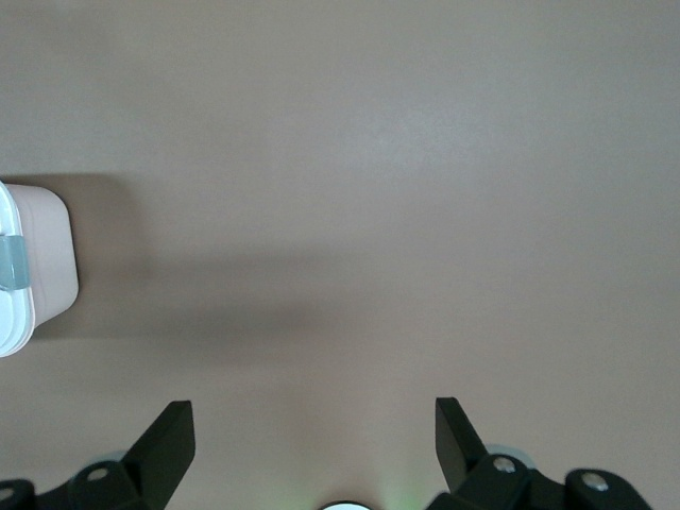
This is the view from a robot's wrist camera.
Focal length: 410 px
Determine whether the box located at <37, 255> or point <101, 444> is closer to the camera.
The box located at <37, 255>
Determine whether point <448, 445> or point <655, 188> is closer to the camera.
Point <448, 445>
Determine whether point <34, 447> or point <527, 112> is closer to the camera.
Point <527, 112>
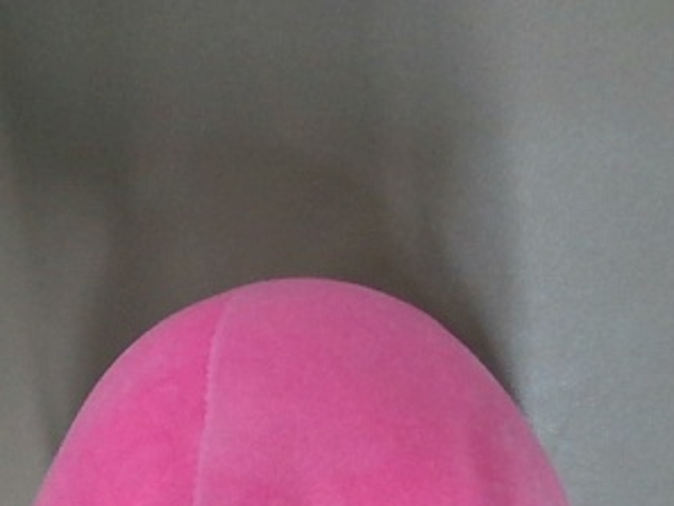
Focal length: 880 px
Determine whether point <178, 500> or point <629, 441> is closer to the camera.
Point <178, 500>
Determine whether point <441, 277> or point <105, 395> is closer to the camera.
Point <105, 395>
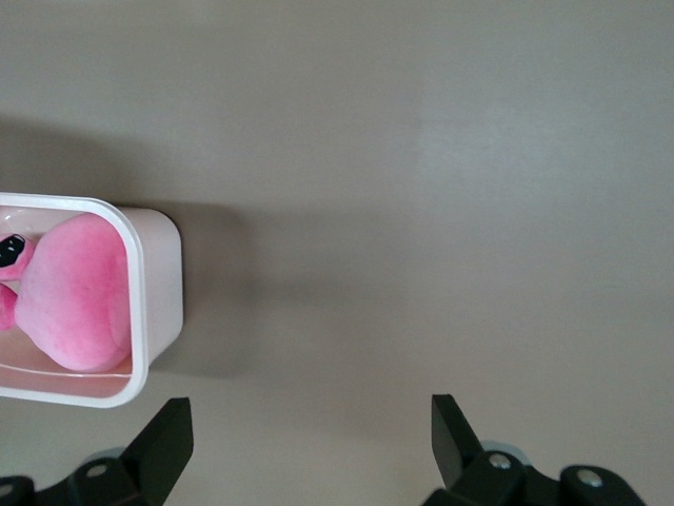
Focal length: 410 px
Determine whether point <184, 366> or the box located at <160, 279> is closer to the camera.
The box located at <160, 279>
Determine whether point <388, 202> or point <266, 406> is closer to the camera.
Point <388, 202>
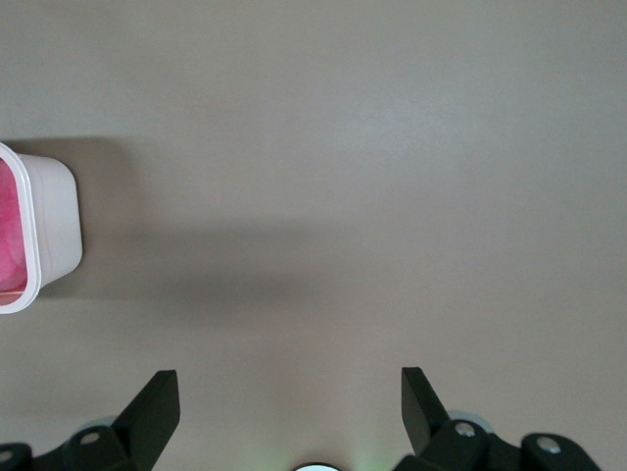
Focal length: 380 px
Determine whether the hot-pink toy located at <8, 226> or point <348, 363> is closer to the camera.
The hot-pink toy located at <8, 226>
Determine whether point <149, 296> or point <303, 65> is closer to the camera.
Point <303, 65>
